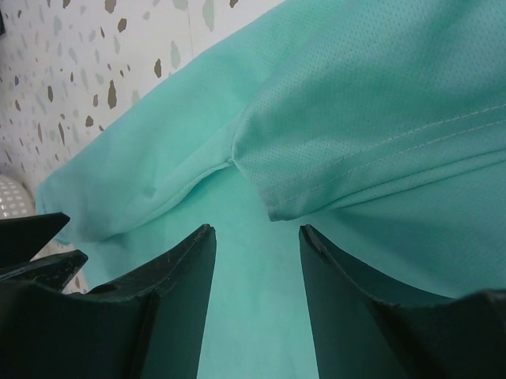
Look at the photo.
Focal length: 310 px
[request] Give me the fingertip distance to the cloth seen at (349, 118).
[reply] roughly 2.6 in
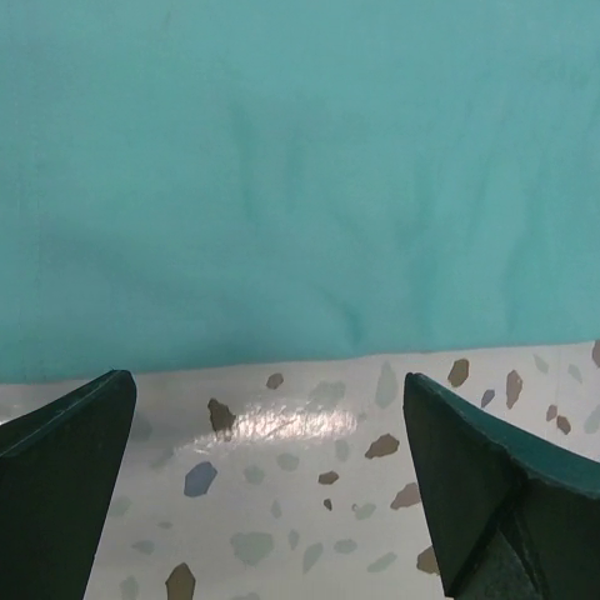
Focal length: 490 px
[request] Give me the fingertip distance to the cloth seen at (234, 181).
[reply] roughly 3.9 in
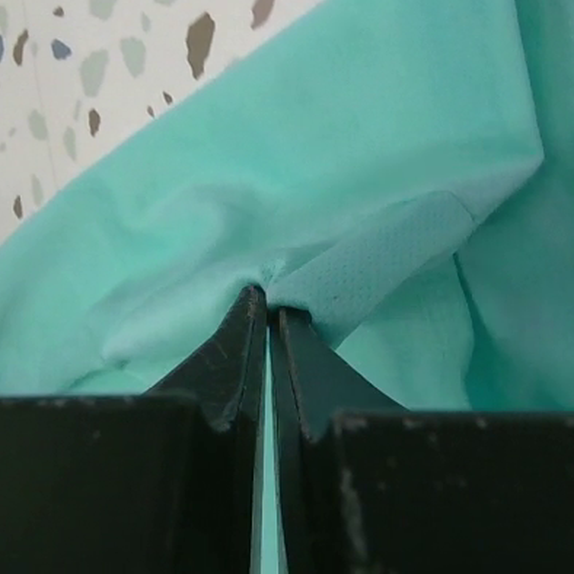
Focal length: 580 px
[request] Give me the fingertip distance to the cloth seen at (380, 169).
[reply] roughly 2.6 in
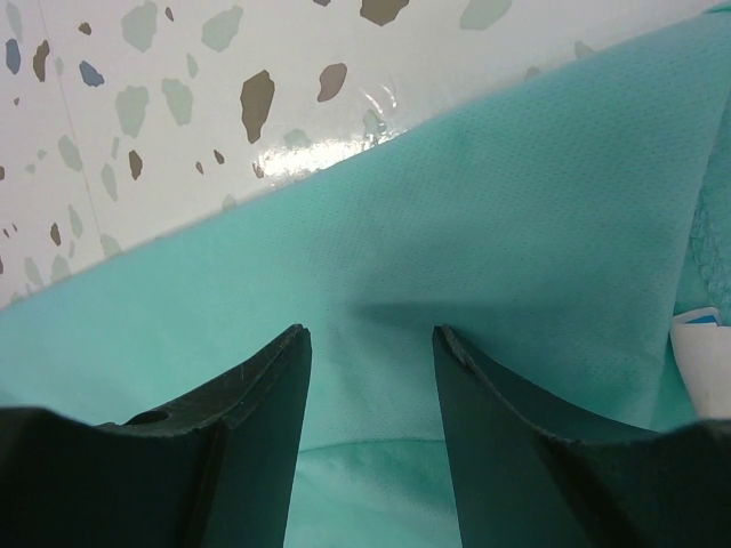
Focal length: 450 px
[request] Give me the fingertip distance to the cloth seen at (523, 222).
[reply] roughly 2.4 in
